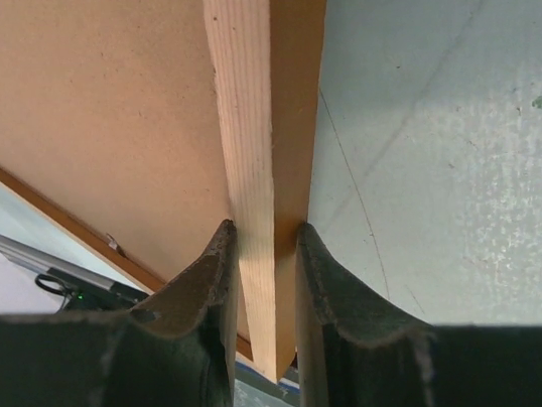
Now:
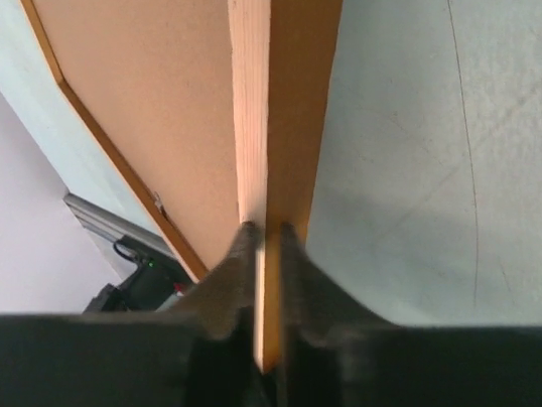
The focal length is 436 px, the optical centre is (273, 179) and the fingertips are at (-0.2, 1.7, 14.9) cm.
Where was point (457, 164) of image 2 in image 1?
[346, 197]
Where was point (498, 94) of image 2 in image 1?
[371, 127]
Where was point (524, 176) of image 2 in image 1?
[414, 208]
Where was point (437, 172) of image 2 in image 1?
[330, 206]
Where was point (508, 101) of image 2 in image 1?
[382, 134]
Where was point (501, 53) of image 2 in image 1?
[364, 85]
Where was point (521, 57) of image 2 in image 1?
[385, 89]
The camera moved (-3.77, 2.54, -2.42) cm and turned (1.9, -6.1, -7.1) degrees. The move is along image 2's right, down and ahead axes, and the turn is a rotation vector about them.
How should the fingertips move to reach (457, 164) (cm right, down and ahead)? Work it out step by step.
Match in image 1: (346, 197)
Lens distortion: small
Without the rotation = (346, 197) rotated by (-1.9, 6.1, 7.1) degrees = (391, 224)
Parallax in x = 391 - 457 = -66 px
Pixels from centre = 391 - 273 = 118 px
Depth = (focal length × move right - pixels from centre × move ahead) / parallax = (436 × (-3.77) - 118 × (-2.42)) / (-66) = (-1643.72 - (-285.56)) / (-66) = -1358.16 / (-66) = 20.6 cm
Right of the camera = (x - centre x) × depth / focal length = (457 - 273) × 20.6 / 436 = 8.7 cm
Down from the camera = (y - centre y) × depth / focal length = (164 - 179) × 20.6 / 436 = -0.7 cm
Offset = (right, down, depth) - fingertips = (8.7, -0.7, 20.6) - (-0.2, 1.7, 14.9) = (8.9, -2.4, 5.7) cm
Is that point where the fingertips would close? no
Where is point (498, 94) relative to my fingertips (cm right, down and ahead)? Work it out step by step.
Match in image 1: (371, 127)
Lens distortion: small
Without the rotation = (371, 127) rotated by (-1.9, 6.1, 7.1) degrees = (426, 156)
Parallax in x = 426 - 498 = -72 px
Pixels from centre = 426 - 273 = 153 px
Depth = (focal length × move right - pixels from centre × move ahead) / parallax = (436 × (-3.77) - 153 × (-2.42)) / (-72) = (-1643.72 - (-370.26)) / (-72) = -1273.46 / (-72) = 17.7 cm
Right of the camera = (x - centre x) × depth / focal length = (498 - 273) × 17.7 / 436 = 9.1 cm
Down from the camera = (y - centre y) × depth / focal length = (94 - 179) × 17.7 / 436 = -3.5 cm
Offset = (right, down, depth) - fingertips = (9.1, -3.5, 17.7) - (-0.2, 1.7, 14.9) = (9.3, -5.2, 2.8) cm
Is that point where the fingertips would close? no
